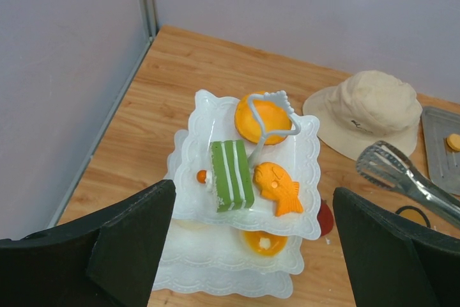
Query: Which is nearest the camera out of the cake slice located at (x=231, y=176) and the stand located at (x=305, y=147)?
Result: Comparing the cake slice located at (x=231, y=176) and the stand located at (x=305, y=147), the smaller distance from the camera belongs to the cake slice.
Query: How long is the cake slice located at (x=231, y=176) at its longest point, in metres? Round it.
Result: In real life, the cake slice located at (x=231, y=176) is about 0.07 metres long.
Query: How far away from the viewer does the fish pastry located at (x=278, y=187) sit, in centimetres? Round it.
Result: In camera coordinates, the fish pastry located at (x=278, y=187) has a depth of 27 centimetres.
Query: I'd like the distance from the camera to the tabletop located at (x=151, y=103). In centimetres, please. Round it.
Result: The tabletop located at (x=151, y=103) appears at a camera distance of 61 centimetres.
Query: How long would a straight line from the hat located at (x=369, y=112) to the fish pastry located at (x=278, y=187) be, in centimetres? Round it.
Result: The 3D distance between the hat located at (x=369, y=112) and the fish pastry located at (x=278, y=187) comes to 39 centimetres.
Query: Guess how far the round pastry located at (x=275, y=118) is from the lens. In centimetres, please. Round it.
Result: The depth of the round pastry located at (x=275, y=118) is 29 centimetres.
